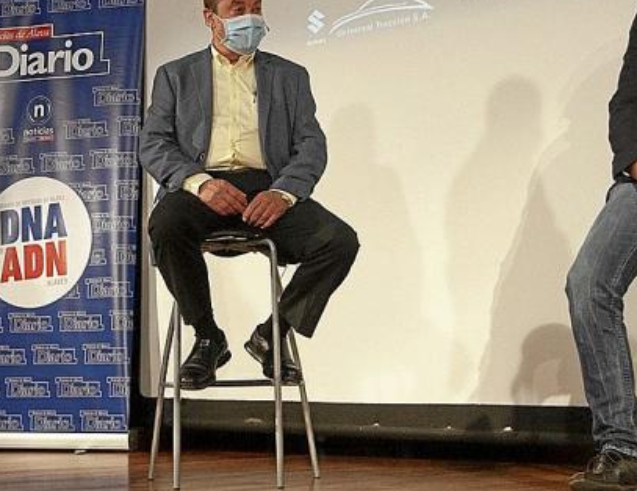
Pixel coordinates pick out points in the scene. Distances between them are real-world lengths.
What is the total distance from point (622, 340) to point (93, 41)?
2.55 m

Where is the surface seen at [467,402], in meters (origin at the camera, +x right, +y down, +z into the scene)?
(0.44, 0.47, 4.17)

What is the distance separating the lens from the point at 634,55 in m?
3.05

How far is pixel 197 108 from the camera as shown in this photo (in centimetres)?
343

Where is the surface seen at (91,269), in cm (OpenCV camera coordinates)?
(-78, 8, 473)

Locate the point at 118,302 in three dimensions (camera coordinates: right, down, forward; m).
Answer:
(-0.69, 0.20, 4.69)

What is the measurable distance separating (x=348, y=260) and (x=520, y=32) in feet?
3.61

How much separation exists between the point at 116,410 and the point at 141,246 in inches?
26.3

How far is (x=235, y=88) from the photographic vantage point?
3483mm

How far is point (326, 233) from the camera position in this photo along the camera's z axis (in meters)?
3.33

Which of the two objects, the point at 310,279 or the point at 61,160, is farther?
the point at 61,160

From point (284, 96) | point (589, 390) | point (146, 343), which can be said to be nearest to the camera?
point (589, 390)

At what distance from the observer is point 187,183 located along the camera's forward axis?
3.28m

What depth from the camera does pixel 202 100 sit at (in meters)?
3.44

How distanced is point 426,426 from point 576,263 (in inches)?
55.9

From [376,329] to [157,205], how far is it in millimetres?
1291

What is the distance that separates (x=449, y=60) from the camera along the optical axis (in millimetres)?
4230

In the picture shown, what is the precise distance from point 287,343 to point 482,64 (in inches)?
42.7

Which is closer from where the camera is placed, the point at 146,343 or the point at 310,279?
the point at 310,279

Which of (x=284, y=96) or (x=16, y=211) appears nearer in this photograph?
(x=284, y=96)

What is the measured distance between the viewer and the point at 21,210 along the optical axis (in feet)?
15.9

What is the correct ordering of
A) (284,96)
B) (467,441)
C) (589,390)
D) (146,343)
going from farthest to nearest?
(146,343) → (467,441) → (284,96) → (589,390)

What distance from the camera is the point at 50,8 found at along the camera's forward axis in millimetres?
4866
